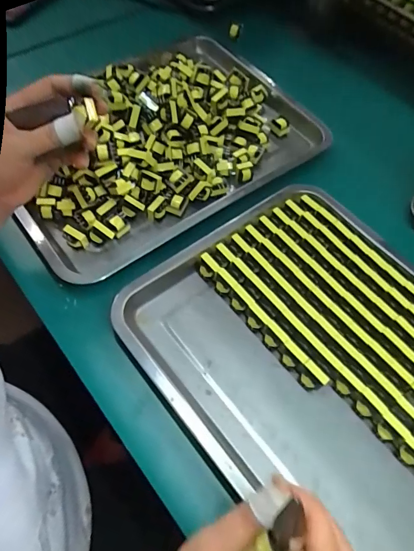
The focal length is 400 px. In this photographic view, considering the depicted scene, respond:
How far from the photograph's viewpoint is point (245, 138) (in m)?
0.532

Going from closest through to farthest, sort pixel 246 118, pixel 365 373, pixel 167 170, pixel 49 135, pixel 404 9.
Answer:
pixel 49 135 < pixel 365 373 < pixel 167 170 < pixel 246 118 < pixel 404 9

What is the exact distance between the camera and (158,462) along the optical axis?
0.340 meters

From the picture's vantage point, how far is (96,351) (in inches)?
15.08

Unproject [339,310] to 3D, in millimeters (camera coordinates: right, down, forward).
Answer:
(131, 35, 400)

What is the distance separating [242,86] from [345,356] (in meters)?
0.406

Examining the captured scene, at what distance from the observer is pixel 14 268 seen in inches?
16.86

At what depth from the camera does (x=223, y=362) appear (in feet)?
1.272

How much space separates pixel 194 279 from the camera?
1.403ft

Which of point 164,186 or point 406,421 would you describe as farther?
point 164,186

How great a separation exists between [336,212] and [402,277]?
105 millimetres

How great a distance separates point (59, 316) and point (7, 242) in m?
0.111

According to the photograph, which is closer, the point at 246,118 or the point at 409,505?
the point at 409,505

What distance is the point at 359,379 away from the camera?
0.362m

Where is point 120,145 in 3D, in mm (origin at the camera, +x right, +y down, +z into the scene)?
(-99, -147, 457)

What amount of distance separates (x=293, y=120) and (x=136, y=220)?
278mm

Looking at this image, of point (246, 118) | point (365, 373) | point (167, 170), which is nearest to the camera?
point (365, 373)

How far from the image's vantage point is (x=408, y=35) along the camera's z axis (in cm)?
65.2

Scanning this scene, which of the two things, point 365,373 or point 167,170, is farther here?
point 167,170

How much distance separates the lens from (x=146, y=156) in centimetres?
44.3

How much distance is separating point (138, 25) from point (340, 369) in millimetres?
627

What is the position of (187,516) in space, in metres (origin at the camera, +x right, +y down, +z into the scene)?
(-0.015, 0.190, 0.319)

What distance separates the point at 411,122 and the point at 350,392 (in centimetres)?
96.1
